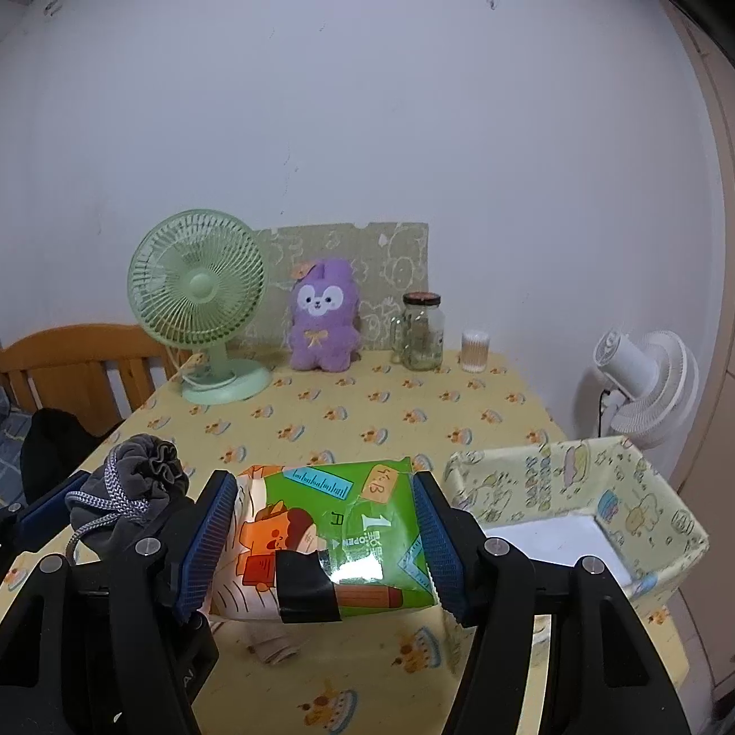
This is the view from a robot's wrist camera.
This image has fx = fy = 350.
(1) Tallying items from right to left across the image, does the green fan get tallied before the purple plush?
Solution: no
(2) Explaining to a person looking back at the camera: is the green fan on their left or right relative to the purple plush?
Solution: right
